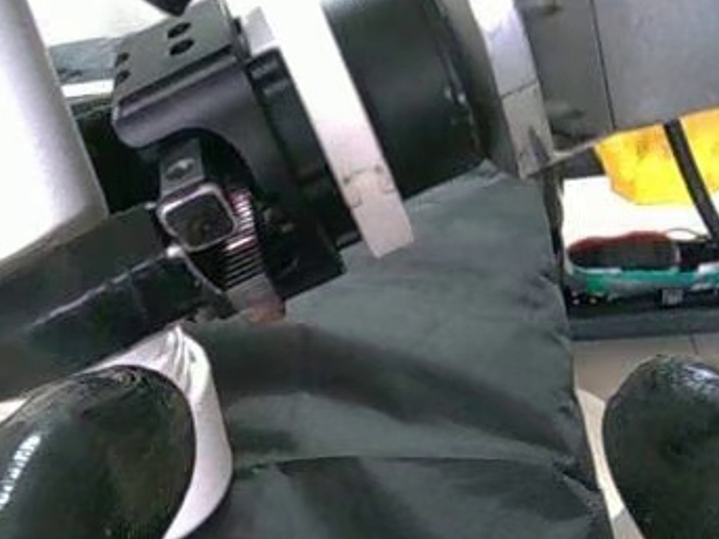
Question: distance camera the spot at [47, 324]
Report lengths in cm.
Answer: 14.9 cm from the camera.

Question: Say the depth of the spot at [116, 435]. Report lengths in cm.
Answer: The depth is 7.9 cm.

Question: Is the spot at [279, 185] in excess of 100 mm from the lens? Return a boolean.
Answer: true

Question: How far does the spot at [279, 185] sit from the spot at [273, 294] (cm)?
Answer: They're about 2.1 cm apart.

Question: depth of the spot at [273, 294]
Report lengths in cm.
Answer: It's about 16.4 cm away.

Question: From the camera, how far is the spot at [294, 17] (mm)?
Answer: The depth is 145 mm.

